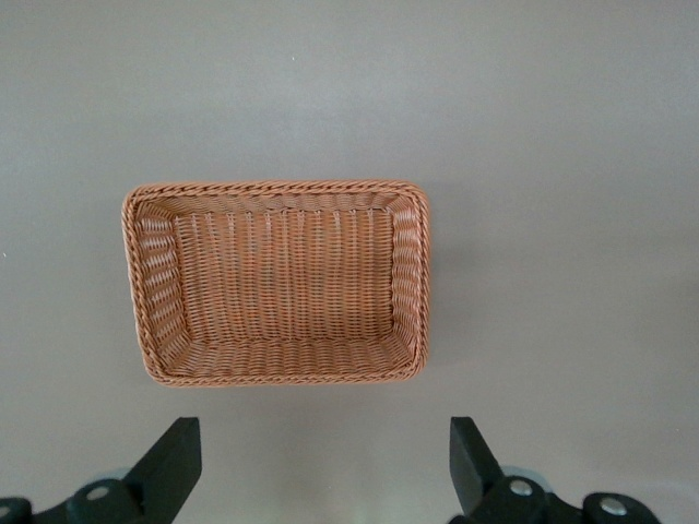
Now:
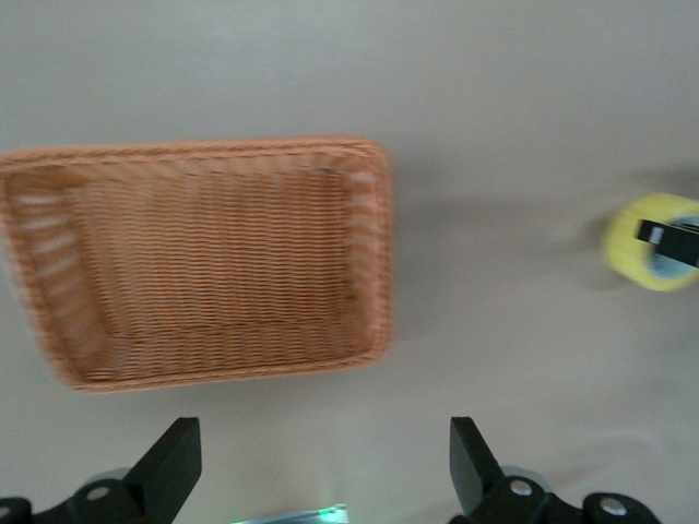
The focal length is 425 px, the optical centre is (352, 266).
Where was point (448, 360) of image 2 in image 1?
[482, 389]
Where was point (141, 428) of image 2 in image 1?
[203, 431]
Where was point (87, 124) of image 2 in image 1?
[196, 169]
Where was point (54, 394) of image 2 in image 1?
[136, 391]
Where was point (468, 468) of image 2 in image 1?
on the gripper
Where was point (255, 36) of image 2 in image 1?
[327, 106]
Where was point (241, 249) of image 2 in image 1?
[304, 273]
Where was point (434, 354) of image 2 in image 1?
[469, 381]
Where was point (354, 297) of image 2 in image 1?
[397, 320]
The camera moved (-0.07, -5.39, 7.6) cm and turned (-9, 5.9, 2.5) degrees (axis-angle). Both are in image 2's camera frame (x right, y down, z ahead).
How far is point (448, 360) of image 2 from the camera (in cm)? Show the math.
In image 1: (482, 389)
Lens distortion: small
With the camera's turn undone = (482, 389) rotated by (9, -5.9, -2.5) degrees = (436, 313)
Disparity in y = 313 − 360 = -47 px
Pixels from centre = 313 − 266 = 47 px
Depth = (focal length × move down − pixels from centre × move ahead) / disparity = (425 × (-5.39) − 47 × 7.6) / (-47) = (-2290.75 − 357.2) / (-47) = -2647.95 / (-47) = 56.3 cm
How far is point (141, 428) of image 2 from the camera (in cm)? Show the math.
In image 1: (203, 431)
Lens distortion: small
With the camera's turn undone = (203, 431) rotated by (9, -5.9, -2.5) degrees = (167, 370)
Disparity in y = 370 − 428 = -58 px
Pixels from centre = 370 − 266 = 104 px
Depth = (focal length × move down − pixels from centre × move ahead) / disparity = (425 × (-5.39) − 104 × 7.6) / (-58) = (-2290.75 − 790.4) / (-58) = -3081.15 / (-58) = 53.1 cm
